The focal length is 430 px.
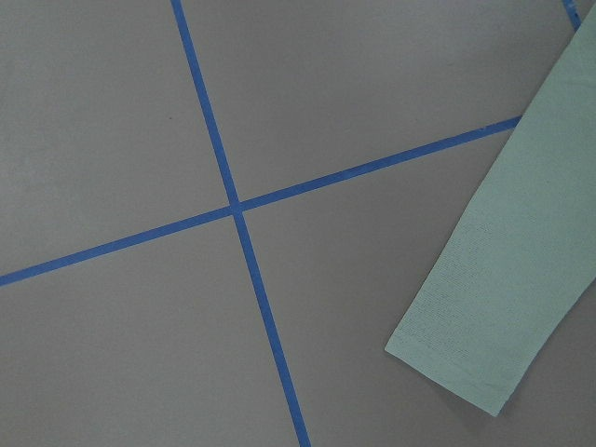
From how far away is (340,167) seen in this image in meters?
0.44

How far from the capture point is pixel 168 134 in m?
0.46

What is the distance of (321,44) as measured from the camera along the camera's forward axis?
1.514 feet

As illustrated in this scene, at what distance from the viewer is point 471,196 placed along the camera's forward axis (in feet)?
1.43

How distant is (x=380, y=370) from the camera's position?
41.8 cm

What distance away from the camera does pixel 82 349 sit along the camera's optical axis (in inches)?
16.96

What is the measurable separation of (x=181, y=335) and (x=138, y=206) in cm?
13.9

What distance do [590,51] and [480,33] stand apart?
0.12 meters

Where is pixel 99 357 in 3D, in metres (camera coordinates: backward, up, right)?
(-0.429, -0.130, -0.198)

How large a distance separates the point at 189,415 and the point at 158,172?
245mm

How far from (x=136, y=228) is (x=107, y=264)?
4.6 centimetres

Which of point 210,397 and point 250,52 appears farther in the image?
point 250,52

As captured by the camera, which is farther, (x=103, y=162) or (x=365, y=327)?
(x=103, y=162)

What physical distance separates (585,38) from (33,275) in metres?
0.62

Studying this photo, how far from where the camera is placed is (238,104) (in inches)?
17.97

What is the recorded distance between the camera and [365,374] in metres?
0.42

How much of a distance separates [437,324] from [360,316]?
0.07m

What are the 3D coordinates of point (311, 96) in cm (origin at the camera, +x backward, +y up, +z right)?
(-45.5, 13.6, 1.4)

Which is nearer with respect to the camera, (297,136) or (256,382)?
(256,382)

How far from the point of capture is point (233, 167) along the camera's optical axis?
0.45m

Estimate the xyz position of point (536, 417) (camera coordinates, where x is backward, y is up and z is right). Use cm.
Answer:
(-40.7, -18.1, 22.5)
